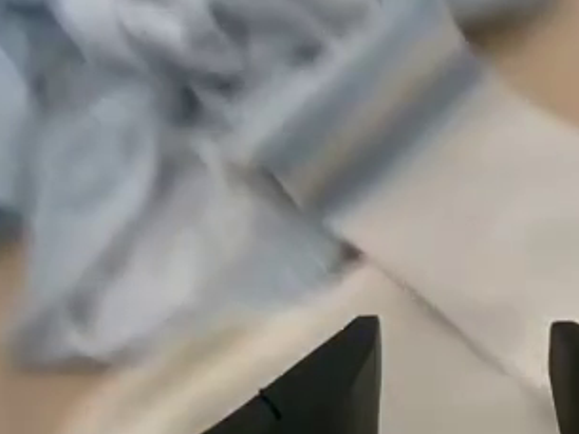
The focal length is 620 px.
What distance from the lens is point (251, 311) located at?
8.37 inches

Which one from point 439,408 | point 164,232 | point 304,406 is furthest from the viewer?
point 164,232

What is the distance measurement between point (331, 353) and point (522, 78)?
0.211 metres

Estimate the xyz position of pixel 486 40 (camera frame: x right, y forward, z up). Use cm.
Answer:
(9.1, 27.6, 8.2)

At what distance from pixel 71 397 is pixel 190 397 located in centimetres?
4.4

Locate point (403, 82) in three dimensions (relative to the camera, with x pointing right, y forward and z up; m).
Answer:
(0.046, 0.247, 0.055)

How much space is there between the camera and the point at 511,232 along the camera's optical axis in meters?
0.200

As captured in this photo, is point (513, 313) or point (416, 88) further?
point (416, 88)

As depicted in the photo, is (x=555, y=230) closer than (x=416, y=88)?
Yes

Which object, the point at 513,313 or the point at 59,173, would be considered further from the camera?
the point at 59,173

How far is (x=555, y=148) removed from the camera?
0.219 metres

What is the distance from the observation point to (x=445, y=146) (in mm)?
239

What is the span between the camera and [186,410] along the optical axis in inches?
7.65

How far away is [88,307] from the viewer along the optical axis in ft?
0.761

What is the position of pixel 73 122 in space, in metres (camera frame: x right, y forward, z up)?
(-0.090, 0.284, 0.040)

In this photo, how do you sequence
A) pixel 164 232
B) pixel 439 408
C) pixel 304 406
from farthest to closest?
pixel 164 232 → pixel 439 408 → pixel 304 406

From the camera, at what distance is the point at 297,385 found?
79 millimetres

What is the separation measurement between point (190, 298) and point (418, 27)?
0.136 m

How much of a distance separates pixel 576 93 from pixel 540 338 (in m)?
0.127

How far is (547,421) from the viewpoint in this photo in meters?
0.158

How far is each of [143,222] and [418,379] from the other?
0.124 meters

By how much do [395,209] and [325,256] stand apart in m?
0.031

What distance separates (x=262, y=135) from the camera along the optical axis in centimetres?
24.5
